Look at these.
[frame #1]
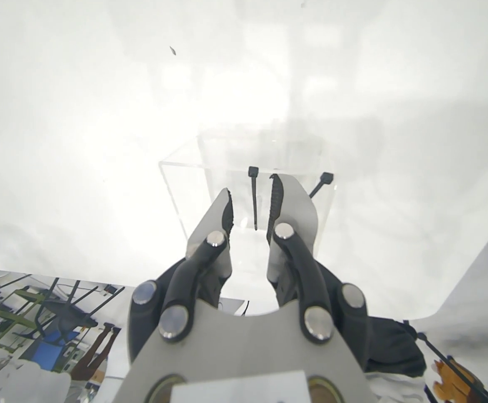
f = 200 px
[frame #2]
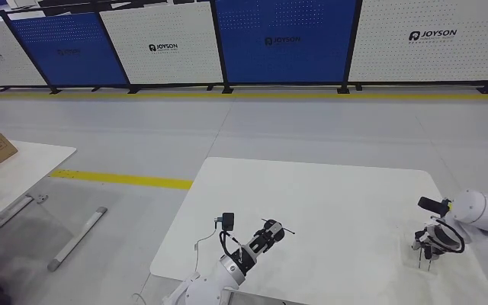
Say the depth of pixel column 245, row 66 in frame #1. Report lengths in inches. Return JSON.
{"value_in": 3.8}
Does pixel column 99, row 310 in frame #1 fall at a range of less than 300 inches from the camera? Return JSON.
{"value": true}
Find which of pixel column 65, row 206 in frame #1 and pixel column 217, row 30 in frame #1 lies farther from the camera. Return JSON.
{"value": "pixel column 65, row 206 in frame #1"}
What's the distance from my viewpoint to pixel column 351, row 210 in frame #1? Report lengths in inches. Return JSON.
{"value_in": 5.4}
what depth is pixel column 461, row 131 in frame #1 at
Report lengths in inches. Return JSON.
{"value_in": 3.6}
